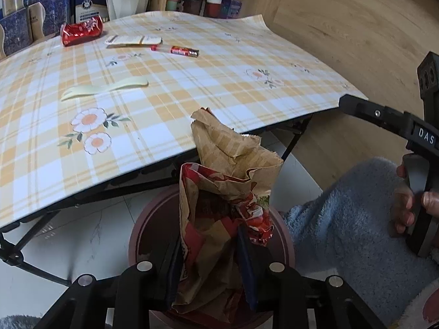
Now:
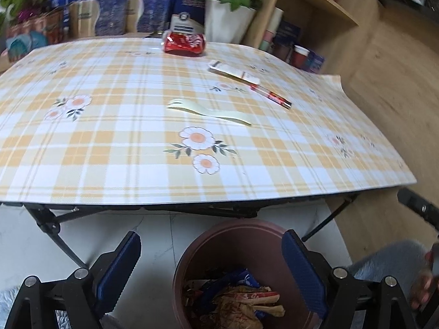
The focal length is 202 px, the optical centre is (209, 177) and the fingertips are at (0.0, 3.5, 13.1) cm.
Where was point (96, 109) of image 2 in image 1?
[2, 130]
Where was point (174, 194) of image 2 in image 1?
[68, 186]
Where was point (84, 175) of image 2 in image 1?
out of view
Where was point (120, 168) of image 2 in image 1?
[23, 179]
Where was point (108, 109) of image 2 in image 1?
[11, 126]
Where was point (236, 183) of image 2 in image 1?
[129, 151]
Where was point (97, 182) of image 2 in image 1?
[8, 201]
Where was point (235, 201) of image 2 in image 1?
[131, 171]
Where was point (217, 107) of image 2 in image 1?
[111, 80]
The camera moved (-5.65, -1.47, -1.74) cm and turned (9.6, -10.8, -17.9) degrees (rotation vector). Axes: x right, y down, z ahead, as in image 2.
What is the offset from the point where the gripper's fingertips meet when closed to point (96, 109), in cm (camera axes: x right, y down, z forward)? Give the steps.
In image 1: (2, 130)
Lens distortion: too large to triangulate
Estimated depth ≈ 21.3 cm
Right of the camera ≈ -14.1 cm
Down from the camera ≈ -8.5 cm
Offset = (right, down, depth) - fingertips = (-14.1, -8.5, 21.3) - (0.0, 3.5, 13.1) = (-14.1, -12.0, 8.2) cm
Between the fingers? no
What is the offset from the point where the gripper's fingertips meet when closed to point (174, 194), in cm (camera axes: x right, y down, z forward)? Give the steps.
In image 1: (68, 186)
Lens distortion: too large to triangulate
Estimated depth ≈ 16.6 cm
Right of the camera = (x - centre x) × depth / focal length = (174 - 209) × 16.6 / 202 = -2.9 cm
Down from the camera = (y - centre y) × depth / focal length = (194 - 177) × 16.6 / 202 = 1.4 cm
Offset = (right, down, depth) - fingertips = (-2.9, 1.4, 16.6) - (0.0, 3.5, 13.1) = (-2.9, -2.1, 3.5) cm
Between the fingers? no
